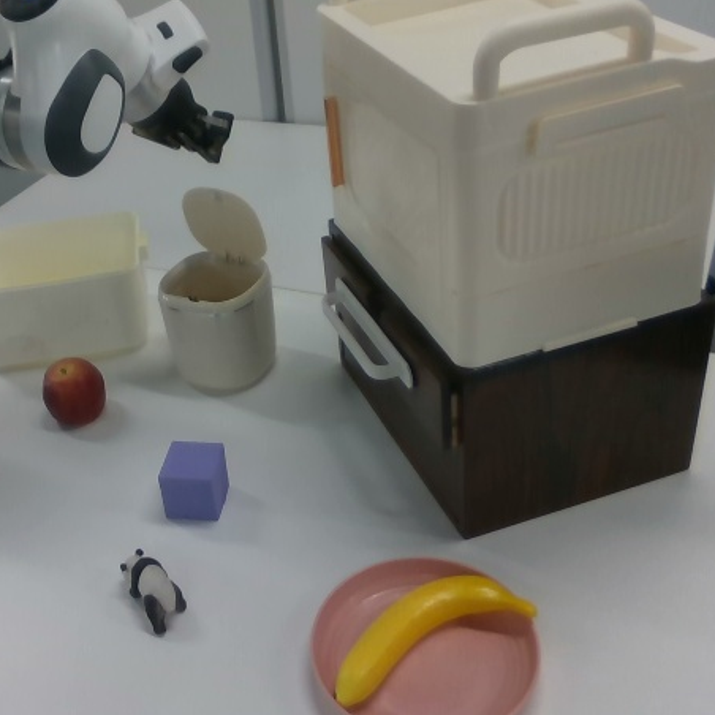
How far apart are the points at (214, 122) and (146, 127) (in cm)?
8.0
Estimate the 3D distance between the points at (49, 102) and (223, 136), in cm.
25.6
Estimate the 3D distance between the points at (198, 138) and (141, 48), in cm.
17.8
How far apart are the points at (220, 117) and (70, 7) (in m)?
0.255
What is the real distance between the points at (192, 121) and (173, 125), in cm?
2.8
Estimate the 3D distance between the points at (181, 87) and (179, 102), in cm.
1.5
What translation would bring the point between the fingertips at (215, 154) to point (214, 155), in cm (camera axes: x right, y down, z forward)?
-0.1, 0.5, -1.6
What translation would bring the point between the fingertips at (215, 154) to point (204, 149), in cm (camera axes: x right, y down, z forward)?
-1.1, 0.3, -4.6
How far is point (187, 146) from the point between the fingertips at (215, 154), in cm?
5.3
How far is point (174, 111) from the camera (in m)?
0.990
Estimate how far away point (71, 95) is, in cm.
83.4
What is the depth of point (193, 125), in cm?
103.4
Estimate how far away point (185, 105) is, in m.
1.001
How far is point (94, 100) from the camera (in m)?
0.841
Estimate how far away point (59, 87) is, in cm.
83.1
